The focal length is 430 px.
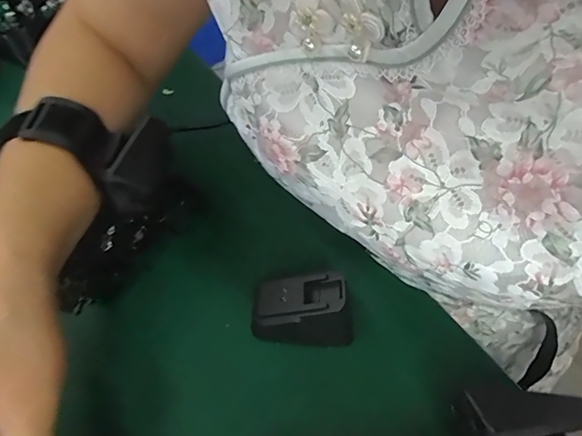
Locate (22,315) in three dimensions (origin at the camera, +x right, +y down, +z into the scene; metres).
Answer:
(-0.119, 0.043, 0.191)

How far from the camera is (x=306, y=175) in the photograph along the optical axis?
8.80 inches

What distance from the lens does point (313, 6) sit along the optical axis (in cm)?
19.5

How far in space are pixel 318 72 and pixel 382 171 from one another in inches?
2.29

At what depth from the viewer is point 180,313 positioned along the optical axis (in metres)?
0.314

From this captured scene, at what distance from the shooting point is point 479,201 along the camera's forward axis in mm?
185

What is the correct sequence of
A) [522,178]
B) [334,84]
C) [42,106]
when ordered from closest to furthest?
1. [522,178]
2. [334,84]
3. [42,106]

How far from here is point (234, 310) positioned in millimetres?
318

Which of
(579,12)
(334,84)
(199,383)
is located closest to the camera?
(579,12)

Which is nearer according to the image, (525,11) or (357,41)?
(525,11)

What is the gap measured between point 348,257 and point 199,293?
0.116 m

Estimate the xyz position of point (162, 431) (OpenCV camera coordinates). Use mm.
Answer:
(-82, 135, 274)

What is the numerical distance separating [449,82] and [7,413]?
0.221 metres

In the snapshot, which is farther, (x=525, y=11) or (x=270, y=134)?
(x=270, y=134)

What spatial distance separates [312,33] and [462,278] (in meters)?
0.134

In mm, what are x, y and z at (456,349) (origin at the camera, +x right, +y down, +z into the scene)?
(109, 87, 285)

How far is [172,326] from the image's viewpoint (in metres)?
0.309

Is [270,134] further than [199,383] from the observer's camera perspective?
No

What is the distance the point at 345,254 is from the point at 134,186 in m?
0.163

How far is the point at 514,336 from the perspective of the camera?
321 millimetres

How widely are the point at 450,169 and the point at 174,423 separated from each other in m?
0.229

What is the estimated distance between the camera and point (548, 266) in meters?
0.171

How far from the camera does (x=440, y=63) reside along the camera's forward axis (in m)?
0.166
